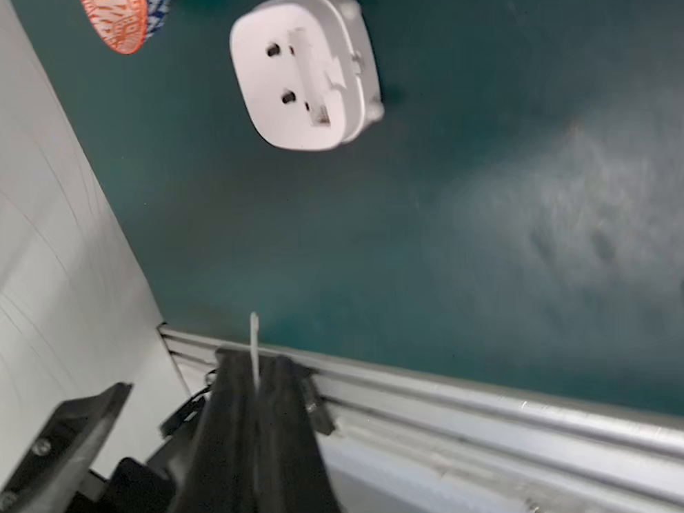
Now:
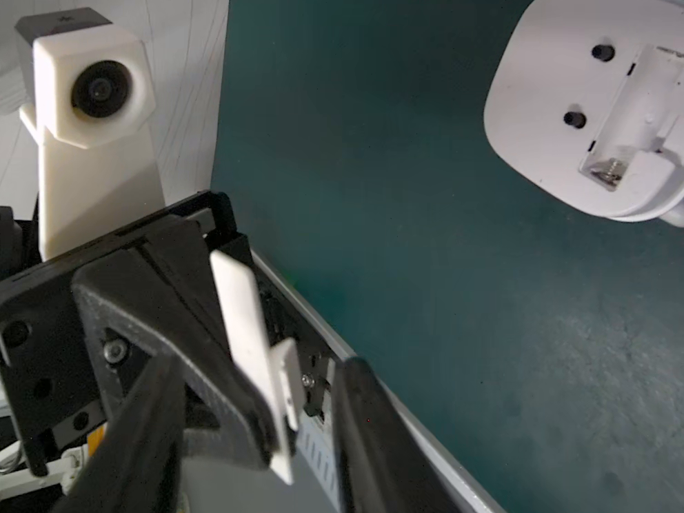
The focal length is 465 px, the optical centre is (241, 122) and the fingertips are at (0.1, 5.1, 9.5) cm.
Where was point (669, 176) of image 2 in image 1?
[343, 98]
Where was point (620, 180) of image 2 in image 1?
[329, 117]
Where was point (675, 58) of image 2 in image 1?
[302, 32]
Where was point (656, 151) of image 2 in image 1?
[331, 88]
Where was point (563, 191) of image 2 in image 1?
[313, 143]
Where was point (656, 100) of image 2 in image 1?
[311, 60]
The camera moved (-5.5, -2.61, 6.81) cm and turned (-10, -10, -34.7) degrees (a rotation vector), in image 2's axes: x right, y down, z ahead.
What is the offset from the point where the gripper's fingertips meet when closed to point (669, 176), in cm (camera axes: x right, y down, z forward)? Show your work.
Match in image 1: (343, 98)
Lens distortion: small
Corrected for the turn = (343, 98) rotated by (10, 10, 34.7) degrees = (449, 109)
Shift in x = 449 - 669 = -220 px
Pixels from centre = 449 - 241 = 208 px
Depth = (focal length * move right - pixels from centre * move ahead) / shift = (465 * (-5.5) - 208 * 6.81) / (-220) = (-2557.5 - 1416.48) / (-220) = -3973.98 / (-220) = 18.1 cm
Right of the camera = (x - centre x) * depth / focal length = (669 - 241) * 18.1 / 465 = 16.7 cm
Down from the camera = (y - centre y) * depth / focal length = (176 - 122) * 18.1 / 465 = 2.1 cm
Offset = (right, down, depth) - fingertips = (16.7, 2.1, 18.1) - (0.1, 5.1, 9.5) = (16.6, -3.0, 8.6) cm
Is that point where the fingertips would close? no
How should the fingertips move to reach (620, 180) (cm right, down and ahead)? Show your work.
Match in image 1: (329, 117)
Lens distortion: small
Corrected for the turn = (329, 117) rotated by (10, 10, 34.7) degrees = (424, 117)
Shift in x = 424 - 620 = -196 px
Pixels from centre = 424 - 241 = 183 px
Depth = (focal length * move right - pixels from centre * move ahead) / shift = (465 * (-5.5) - 183 * 6.81) / (-196) = (-2557.5 - 1246.23) / (-196) = -3803.73 / (-196) = 19.4 cm
Right of the camera = (x - centre x) * depth / focal length = (620 - 241) * 19.4 / 465 = 15.8 cm
Down from the camera = (y - centre y) * depth / focal length = (180 - 122) * 19.4 / 465 = 2.4 cm
Offset = (right, down, depth) - fingertips = (15.8, 2.4, 19.4) - (0.1, 5.1, 9.5) = (15.7, -2.7, 9.9) cm
Is that point where the fingertips would close? no
